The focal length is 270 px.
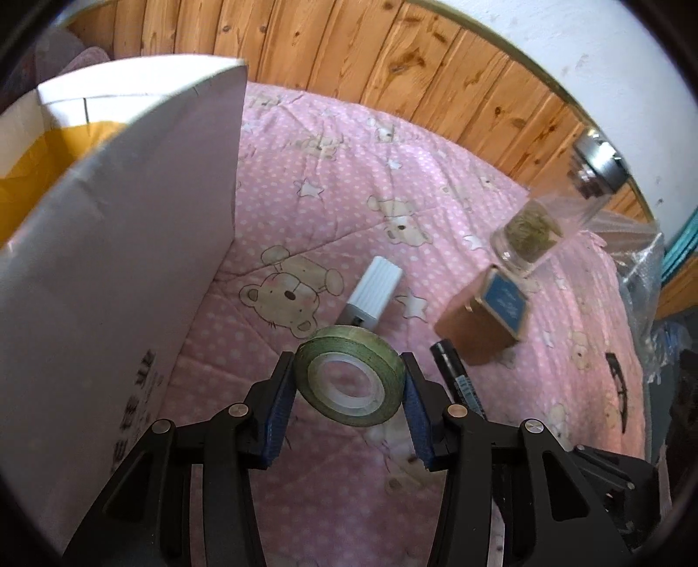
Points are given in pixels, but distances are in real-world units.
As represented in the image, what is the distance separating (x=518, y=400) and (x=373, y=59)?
469mm

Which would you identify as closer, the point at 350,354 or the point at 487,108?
the point at 350,354

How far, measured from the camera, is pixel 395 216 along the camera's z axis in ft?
0.78

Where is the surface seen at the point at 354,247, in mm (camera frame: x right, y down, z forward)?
(7, -32, 203)

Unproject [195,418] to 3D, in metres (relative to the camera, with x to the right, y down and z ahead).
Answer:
(-0.078, 0.067, 0.113)

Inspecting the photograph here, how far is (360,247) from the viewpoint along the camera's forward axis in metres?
0.20

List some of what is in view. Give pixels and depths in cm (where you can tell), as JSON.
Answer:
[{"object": "green tape roll", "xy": [350, 387]}, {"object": "pink bed quilt", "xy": [391, 210], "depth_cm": 24.1}, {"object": "open cardboard box", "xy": [131, 243], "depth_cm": 5.9}]

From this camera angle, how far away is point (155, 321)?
0.283ft

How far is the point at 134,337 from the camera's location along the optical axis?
7.1 centimetres

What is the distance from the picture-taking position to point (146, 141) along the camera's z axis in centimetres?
4.9

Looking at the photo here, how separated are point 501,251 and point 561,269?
165 millimetres

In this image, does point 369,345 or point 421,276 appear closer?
point 369,345

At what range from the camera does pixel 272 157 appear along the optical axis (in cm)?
23.4

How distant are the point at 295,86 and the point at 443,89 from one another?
0.24m

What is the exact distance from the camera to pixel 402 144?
1.068 ft

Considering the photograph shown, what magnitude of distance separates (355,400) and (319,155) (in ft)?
0.78

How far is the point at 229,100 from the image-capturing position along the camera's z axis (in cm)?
8.3

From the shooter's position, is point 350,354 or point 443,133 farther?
point 443,133
